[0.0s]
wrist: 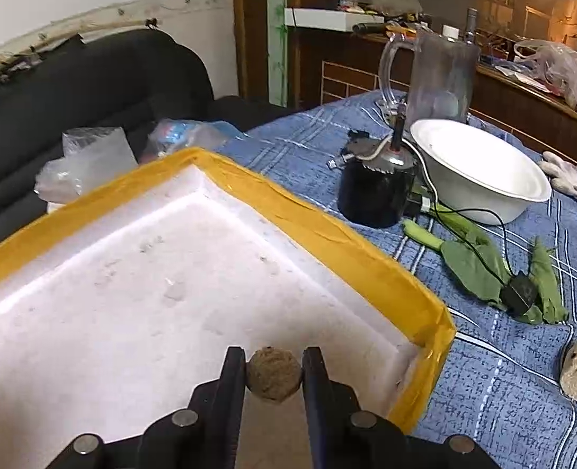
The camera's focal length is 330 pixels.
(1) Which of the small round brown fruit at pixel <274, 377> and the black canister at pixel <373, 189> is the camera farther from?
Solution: the black canister
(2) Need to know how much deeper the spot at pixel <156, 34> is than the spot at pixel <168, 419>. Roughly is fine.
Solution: roughly 76cm
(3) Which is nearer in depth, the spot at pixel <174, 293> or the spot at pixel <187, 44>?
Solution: the spot at pixel <174, 293>
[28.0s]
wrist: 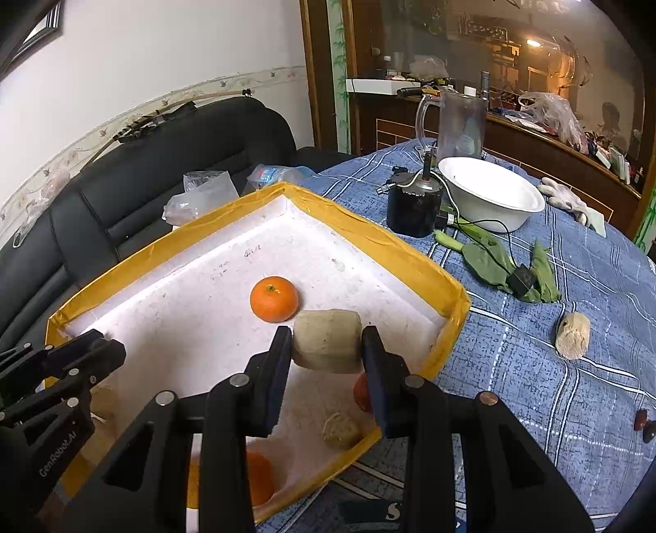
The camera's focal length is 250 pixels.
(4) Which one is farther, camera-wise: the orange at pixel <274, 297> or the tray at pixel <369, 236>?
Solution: the tray
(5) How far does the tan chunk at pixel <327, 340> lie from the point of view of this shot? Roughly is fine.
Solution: roughly 11cm
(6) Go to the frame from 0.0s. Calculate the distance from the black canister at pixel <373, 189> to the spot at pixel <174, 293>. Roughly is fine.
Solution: roughly 15cm
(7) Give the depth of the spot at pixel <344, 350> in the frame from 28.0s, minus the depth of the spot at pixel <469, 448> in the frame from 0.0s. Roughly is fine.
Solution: 5cm
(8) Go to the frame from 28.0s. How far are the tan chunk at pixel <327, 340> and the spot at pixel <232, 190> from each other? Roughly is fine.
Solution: roughly 59cm
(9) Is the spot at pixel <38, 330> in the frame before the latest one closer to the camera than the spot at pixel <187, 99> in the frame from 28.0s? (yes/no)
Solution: yes
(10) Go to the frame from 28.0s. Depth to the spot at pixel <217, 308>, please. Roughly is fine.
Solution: roughly 20cm
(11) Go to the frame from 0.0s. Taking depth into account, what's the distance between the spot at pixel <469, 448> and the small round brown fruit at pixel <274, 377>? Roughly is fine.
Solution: roughly 7cm
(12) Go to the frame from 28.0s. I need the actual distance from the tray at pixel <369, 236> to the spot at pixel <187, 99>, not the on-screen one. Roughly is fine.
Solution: roughly 112cm
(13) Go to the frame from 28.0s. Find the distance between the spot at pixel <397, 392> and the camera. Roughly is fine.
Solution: roughly 7cm
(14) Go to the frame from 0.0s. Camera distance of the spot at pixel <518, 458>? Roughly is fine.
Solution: roughly 12cm
